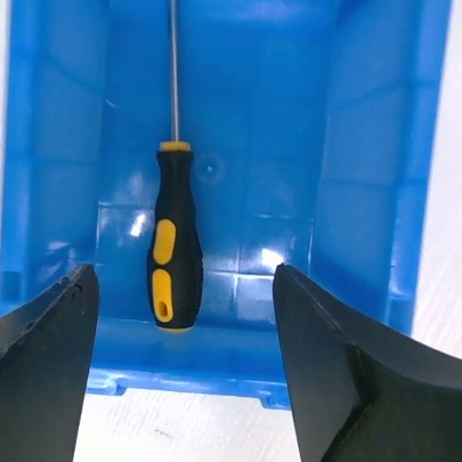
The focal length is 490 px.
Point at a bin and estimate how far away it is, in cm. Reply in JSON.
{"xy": [48, 167], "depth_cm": 19.0}
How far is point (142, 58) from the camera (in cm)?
27.2
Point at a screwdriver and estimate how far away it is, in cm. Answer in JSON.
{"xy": [176, 240], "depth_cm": 25.7}
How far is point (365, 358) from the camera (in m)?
0.077
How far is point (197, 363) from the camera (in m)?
0.247
